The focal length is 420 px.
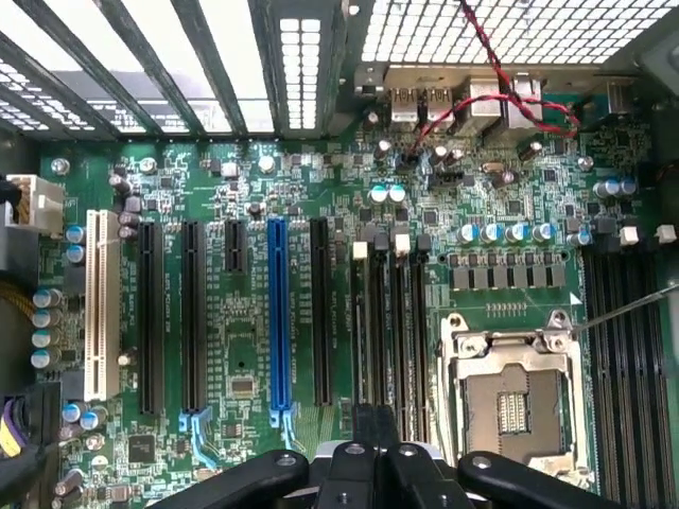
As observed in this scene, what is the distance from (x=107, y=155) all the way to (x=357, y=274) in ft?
0.450

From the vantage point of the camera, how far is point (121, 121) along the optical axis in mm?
189

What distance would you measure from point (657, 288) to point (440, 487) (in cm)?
20.4

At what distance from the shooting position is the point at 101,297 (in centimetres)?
18.6

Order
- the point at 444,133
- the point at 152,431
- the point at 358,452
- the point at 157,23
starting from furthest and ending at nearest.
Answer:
the point at 444,133 > the point at 152,431 > the point at 157,23 > the point at 358,452

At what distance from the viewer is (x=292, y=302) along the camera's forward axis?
0.679ft

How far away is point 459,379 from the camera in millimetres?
206

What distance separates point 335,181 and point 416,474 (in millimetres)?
153

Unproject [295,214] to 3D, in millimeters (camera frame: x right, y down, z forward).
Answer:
(-22, -22, 210)

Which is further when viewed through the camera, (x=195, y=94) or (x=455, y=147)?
(x=455, y=147)

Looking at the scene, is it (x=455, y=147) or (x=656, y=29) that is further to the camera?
(x=455, y=147)

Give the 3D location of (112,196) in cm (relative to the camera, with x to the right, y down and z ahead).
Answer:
(-11.1, -3.1, 20.4)

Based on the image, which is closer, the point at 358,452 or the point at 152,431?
the point at 358,452

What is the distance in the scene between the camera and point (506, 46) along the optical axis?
17.1 cm

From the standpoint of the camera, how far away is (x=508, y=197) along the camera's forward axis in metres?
0.220

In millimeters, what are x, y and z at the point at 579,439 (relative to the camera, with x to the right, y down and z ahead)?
(123, 92, 211)

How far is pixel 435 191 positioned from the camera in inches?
8.55

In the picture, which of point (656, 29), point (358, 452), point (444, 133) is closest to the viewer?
point (358, 452)

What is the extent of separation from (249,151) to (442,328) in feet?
0.436

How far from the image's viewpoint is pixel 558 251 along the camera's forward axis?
0.720 ft

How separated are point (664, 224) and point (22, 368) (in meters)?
0.331

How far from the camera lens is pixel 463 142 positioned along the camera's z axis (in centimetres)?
22.0

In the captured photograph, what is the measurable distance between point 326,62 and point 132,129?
109 mm
